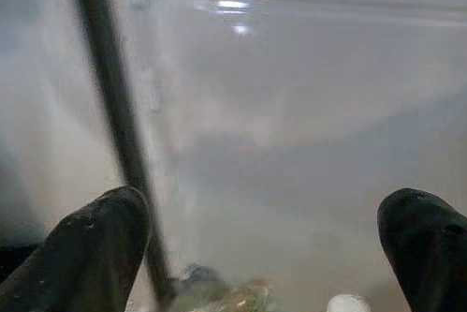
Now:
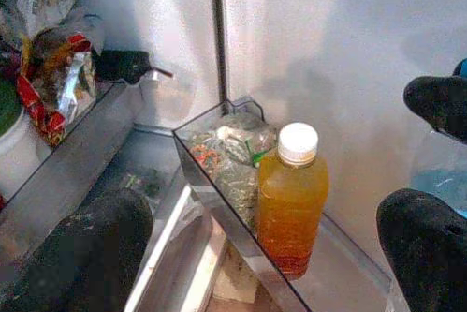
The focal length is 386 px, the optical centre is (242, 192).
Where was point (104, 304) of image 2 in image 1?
on the gripper
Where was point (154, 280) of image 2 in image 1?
out of view
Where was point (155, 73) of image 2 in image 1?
hidden
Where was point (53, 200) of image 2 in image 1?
out of view
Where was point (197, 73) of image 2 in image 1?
hidden
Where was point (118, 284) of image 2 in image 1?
on the gripper
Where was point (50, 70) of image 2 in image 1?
out of view
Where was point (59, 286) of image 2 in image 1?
on the gripper
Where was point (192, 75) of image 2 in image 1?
hidden
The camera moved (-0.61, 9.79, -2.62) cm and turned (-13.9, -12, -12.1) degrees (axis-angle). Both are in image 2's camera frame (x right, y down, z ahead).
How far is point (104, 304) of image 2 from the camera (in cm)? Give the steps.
In image 1: it moves with the camera, so can't triangulate
Depth by eye ≈ 7.4 cm
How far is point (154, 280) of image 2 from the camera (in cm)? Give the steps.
In image 1: out of view, so can't triangulate
Depth by eye ≈ 47.5 cm
